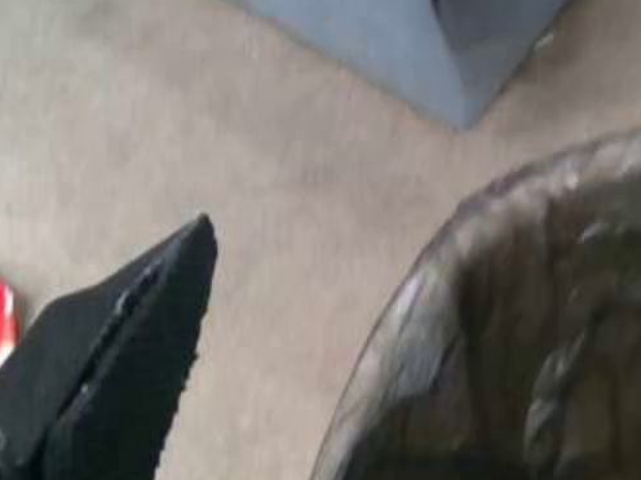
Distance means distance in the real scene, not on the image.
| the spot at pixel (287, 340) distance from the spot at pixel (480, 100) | 24.2 centimetres |
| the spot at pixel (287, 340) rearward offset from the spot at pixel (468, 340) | 28.0 centimetres |
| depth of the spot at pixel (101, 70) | 76.4 centimetres |
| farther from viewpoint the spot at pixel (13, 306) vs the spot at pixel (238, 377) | the spot at pixel (13, 306) |
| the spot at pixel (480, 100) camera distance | 57.1 centimetres |
